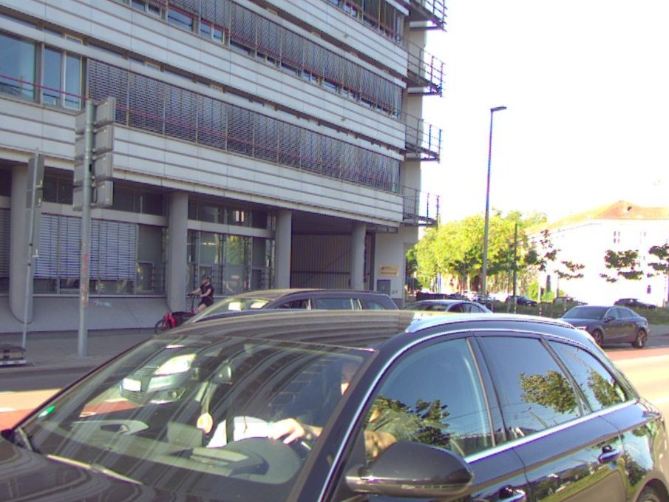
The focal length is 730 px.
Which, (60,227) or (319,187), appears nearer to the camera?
(60,227)

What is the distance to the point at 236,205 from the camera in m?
26.5

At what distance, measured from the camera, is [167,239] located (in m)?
23.4

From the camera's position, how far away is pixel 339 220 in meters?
34.2

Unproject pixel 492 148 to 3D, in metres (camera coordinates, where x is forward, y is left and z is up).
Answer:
(30.72, -5.94, 3.78)

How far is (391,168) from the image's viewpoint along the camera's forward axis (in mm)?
34497

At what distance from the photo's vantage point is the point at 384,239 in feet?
129

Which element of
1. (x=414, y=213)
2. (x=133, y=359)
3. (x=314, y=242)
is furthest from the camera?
(x=314, y=242)

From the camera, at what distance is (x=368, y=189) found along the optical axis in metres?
32.4

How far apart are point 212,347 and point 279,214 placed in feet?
82.9

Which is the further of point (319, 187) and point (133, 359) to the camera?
point (319, 187)

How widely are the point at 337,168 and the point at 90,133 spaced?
1615cm

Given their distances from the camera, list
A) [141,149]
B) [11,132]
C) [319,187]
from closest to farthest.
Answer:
[11,132] < [141,149] < [319,187]

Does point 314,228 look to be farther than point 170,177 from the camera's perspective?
Yes

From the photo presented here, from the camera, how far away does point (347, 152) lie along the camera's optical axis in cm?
3087

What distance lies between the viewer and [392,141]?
3475cm

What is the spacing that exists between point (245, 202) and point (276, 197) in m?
1.21

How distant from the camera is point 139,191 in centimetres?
2221

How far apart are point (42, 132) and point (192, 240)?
8.02 m

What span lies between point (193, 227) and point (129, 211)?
3210 mm

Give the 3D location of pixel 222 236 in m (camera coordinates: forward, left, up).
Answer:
(25.79, 3.92, 0.49)

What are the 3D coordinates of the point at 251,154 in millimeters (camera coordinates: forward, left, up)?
(25013, 2819, 3146)

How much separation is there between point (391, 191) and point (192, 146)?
13642 mm
